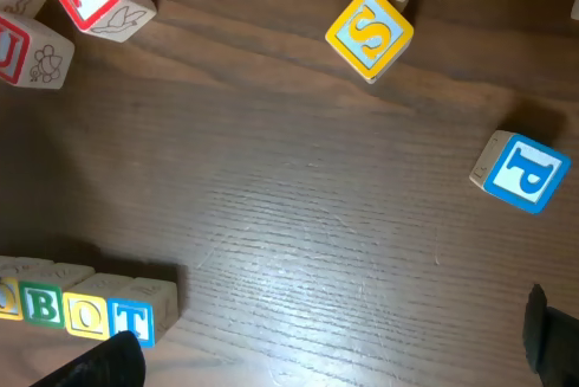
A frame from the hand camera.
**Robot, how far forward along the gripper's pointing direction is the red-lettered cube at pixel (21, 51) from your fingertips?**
Looks like 0.139 meters.

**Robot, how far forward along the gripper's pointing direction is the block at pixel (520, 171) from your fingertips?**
Looks like 0.097 meters.

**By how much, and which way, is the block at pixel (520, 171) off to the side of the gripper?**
Close to 0.090 meters right.

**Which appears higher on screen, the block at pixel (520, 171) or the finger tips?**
In the image, the block at pixel (520, 171) appears higher than the finger tips.

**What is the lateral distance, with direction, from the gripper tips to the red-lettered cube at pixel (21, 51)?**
Roughly 0.156 meters left.

